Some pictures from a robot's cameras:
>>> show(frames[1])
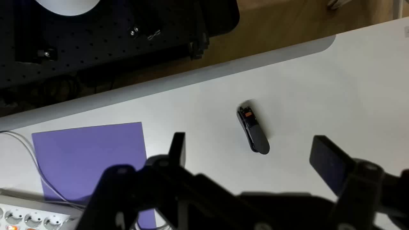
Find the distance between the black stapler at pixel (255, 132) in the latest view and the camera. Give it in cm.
58.7
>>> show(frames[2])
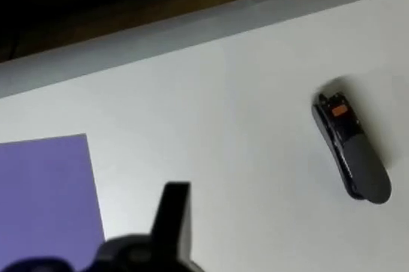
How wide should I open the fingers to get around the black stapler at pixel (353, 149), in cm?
4.1
